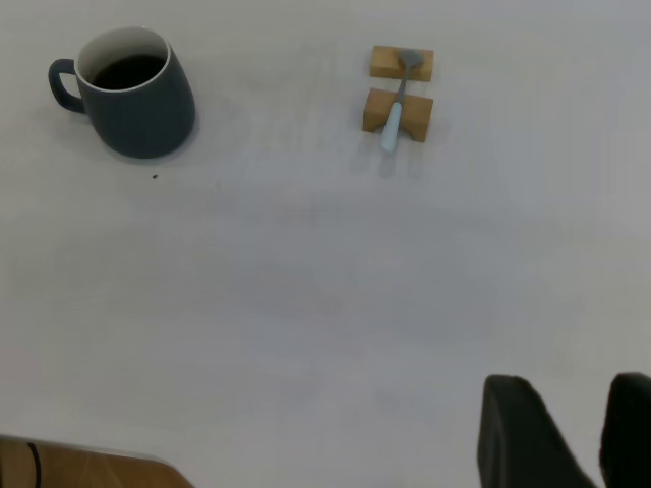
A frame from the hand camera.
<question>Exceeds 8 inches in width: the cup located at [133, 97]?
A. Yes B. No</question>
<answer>B.</answer>
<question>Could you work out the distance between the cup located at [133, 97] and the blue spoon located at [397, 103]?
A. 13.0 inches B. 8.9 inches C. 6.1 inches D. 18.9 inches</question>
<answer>B.</answer>
